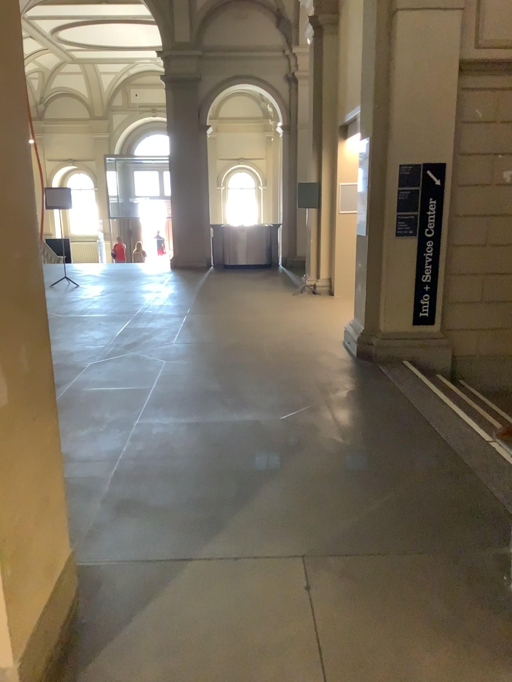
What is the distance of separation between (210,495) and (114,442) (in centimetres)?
96

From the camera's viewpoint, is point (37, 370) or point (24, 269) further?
point (37, 370)

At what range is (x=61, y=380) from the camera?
486 cm

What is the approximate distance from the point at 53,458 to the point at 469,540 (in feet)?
6.07

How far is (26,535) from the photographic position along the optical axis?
67.8 inches

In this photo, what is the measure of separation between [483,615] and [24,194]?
85.3 inches

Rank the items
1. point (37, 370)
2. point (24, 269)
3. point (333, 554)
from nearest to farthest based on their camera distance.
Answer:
point (24, 269) → point (37, 370) → point (333, 554)

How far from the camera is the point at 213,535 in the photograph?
2.64 meters

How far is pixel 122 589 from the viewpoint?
7.47ft

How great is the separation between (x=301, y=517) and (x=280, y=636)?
792 mm

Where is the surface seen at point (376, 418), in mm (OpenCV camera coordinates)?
(856, 600, 4012)

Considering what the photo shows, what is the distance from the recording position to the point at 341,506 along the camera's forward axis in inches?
113

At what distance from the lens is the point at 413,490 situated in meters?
3.02

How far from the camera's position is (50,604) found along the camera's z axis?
1.92 meters

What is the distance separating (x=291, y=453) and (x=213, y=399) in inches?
43.7

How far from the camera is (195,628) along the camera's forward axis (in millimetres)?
2061

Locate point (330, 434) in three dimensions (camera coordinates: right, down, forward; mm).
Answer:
(500, 666, 3748)

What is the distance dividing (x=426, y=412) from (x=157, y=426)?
1928mm

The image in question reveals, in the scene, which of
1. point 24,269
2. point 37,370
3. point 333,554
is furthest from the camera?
point 333,554

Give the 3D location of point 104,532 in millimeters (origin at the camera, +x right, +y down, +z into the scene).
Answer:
(-707, 935, 2660)

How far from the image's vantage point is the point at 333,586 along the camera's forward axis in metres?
2.29
